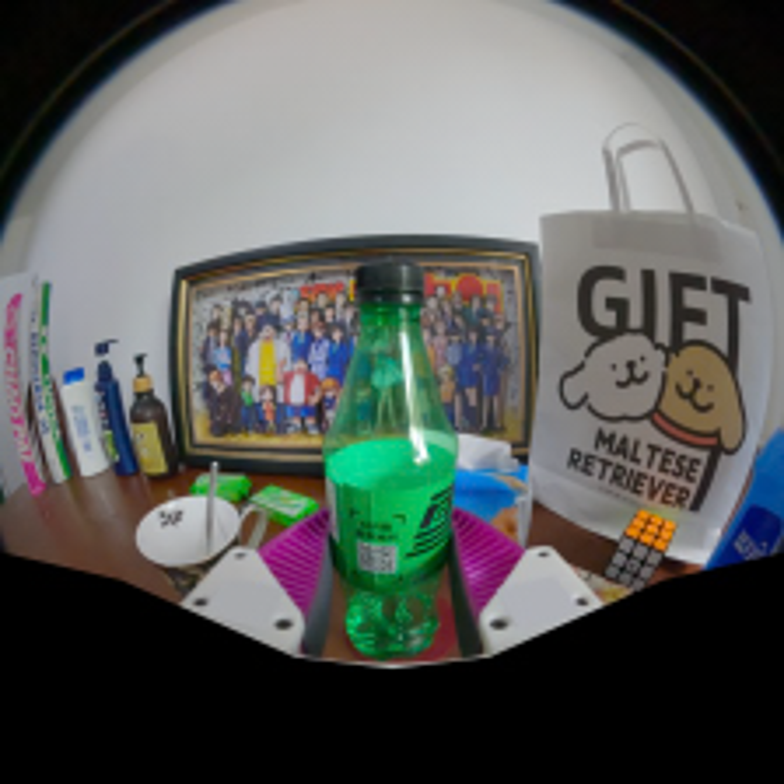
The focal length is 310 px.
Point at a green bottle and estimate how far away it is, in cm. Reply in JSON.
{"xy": [390, 446], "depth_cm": 10.0}
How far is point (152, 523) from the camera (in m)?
0.17
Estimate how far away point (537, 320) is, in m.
0.41
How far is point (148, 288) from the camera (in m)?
0.47
